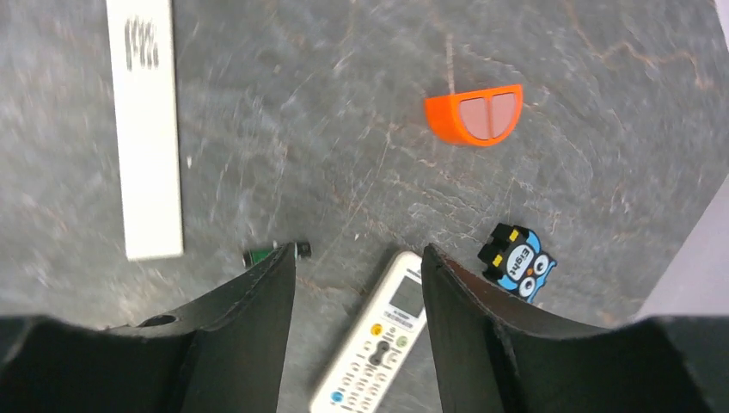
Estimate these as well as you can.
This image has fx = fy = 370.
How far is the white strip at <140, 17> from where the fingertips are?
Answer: about 165 mm
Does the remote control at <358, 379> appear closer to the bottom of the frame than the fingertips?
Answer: yes
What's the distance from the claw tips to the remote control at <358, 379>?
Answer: about 149 mm
